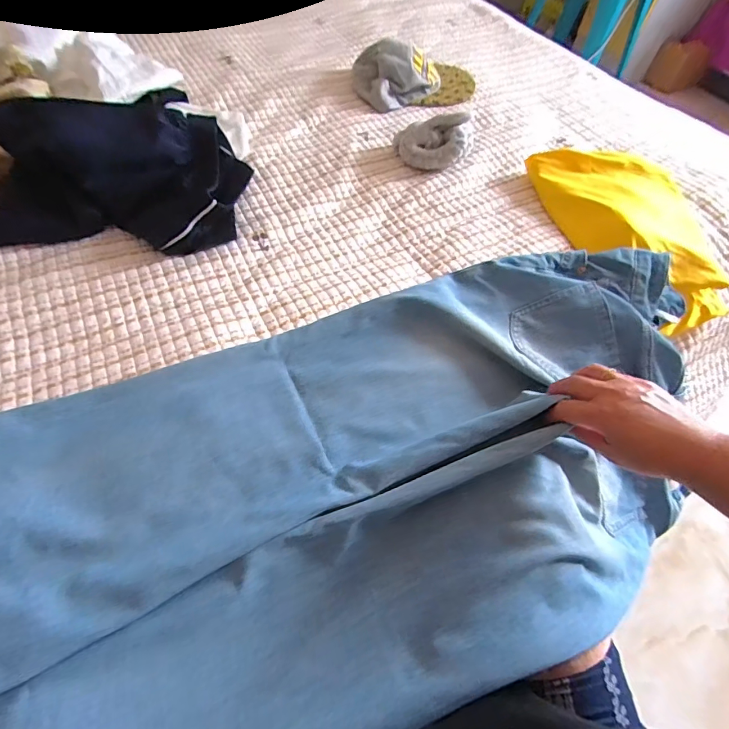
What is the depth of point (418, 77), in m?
0.820
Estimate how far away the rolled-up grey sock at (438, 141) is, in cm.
70.0
